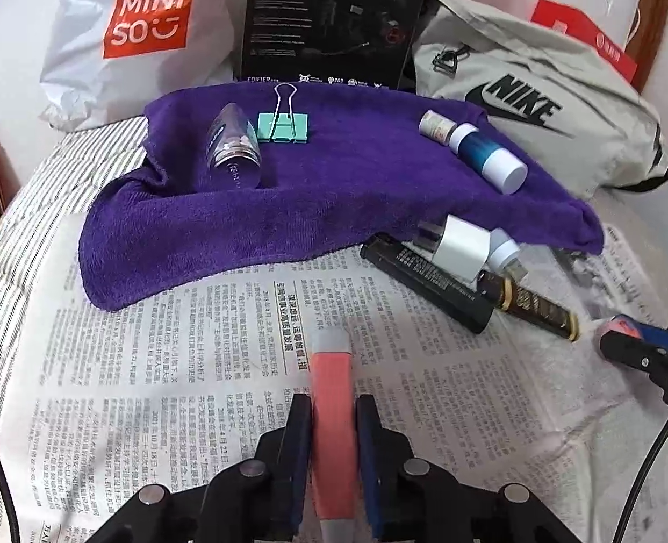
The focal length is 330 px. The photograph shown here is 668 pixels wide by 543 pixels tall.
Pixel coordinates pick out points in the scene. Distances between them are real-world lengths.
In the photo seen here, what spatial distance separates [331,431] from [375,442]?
0.022 meters

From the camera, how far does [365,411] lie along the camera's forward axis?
0.326 ft

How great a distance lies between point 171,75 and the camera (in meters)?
0.277

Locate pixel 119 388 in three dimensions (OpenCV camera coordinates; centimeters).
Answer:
(-9.3, 4.7, 11.3)

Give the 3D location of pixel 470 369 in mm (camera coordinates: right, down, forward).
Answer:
(68, 46, 147)

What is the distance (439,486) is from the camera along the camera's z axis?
6.1 cm

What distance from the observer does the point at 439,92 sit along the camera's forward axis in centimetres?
39.1

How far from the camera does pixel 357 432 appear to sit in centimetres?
10.0

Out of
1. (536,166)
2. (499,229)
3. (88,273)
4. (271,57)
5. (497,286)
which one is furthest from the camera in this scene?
(271,57)

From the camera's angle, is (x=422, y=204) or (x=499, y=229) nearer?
(x=422, y=204)

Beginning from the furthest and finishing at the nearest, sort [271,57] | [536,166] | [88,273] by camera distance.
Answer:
[271,57] → [536,166] → [88,273]

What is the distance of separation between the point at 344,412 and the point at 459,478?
59 millimetres

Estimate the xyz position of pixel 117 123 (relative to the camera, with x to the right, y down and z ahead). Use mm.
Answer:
(-242, -179, 291)

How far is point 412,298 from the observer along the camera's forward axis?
0.173m

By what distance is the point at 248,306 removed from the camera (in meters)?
0.154

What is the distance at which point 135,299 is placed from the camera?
0.471ft

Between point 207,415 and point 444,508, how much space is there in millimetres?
96

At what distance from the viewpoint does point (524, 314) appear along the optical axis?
170 mm

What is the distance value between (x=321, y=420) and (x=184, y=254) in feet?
0.338

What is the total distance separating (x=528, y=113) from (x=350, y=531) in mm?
451

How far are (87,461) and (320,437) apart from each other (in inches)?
3.86

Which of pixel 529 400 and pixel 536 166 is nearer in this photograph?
pixel 529 400
